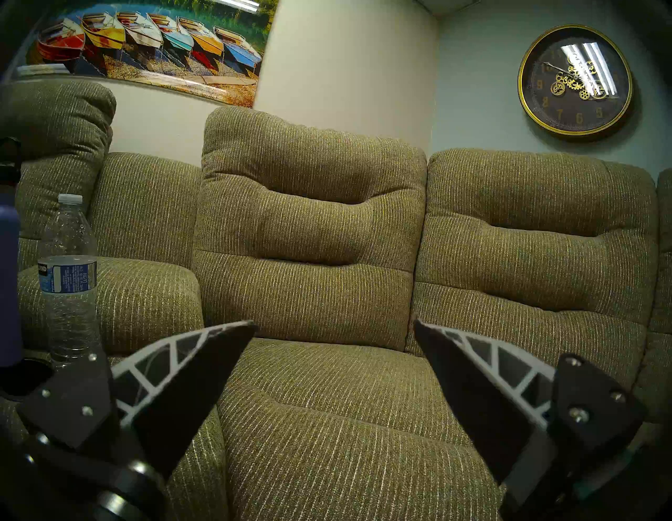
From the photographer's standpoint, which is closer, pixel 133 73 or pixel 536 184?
pixel 536 184

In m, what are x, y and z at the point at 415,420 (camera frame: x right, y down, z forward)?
(0.122, 0.241, 0.346)

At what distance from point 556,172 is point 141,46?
152.5 cm

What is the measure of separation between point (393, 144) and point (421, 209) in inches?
9.50

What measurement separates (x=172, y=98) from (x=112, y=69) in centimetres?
28.1

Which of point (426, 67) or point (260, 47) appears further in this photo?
point (426, 67)

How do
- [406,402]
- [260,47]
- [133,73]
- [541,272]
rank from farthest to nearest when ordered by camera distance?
[260,47]
[133,73]
[541,272]
[406,402]

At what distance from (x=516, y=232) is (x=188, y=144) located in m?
1.203

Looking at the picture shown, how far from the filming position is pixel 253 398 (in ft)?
1.150

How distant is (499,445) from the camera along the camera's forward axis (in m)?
0.060

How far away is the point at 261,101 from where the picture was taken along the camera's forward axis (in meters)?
1.095

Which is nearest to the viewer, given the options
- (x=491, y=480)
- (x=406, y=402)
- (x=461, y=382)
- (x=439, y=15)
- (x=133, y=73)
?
(x=461, y=382)

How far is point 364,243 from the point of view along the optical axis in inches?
27.71

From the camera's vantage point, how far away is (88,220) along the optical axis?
570 mm

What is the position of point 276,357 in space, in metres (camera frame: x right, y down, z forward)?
(-0.109, 0.197, 0.486)

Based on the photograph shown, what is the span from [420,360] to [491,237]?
37.7cm

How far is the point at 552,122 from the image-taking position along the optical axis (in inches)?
37.26

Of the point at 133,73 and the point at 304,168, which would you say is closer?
the point at 304,168

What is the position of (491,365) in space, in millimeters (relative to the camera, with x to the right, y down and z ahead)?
(49, 34, 72)

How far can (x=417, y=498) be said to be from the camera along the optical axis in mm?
218

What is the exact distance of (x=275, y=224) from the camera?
2.253ft

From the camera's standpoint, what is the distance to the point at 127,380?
2.44 inches

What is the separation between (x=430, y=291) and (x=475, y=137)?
45.00 inches
